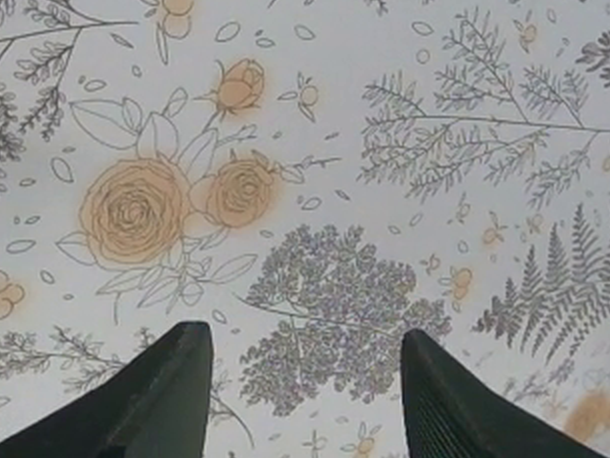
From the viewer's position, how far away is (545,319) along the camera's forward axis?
0.438 meters

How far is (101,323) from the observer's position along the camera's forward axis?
27.6 cm

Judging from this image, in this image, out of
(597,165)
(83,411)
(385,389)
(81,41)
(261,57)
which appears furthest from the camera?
(597,165)

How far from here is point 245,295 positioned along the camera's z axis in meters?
0.308

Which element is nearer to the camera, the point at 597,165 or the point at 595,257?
the point at 597,165

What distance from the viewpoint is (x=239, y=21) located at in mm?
263

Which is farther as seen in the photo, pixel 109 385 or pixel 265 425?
pixel 265 425

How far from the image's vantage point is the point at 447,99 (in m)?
0.331

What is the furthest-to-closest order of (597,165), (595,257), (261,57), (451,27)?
(595,257) > (597,165) > (451,27) > (261,57)

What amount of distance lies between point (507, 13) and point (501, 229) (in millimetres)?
106

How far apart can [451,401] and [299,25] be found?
0.654 feet

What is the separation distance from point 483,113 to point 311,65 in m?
0.098

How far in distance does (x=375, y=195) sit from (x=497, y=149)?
0.071 metres

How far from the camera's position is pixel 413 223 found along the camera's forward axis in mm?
347

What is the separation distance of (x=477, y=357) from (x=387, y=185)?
134 millimetres

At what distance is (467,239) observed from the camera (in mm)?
373

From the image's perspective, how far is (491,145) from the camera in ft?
1.171

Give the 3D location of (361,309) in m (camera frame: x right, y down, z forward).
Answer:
(0.025, 0.036, 0.349)

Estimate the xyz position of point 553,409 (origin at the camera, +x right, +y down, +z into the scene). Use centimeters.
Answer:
(15.4, 11.1, 48.2)

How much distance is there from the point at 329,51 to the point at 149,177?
8.1 cm

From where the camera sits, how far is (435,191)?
34.8cm

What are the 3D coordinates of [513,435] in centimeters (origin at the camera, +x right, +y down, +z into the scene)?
(2.4, 2.4, 9.0)
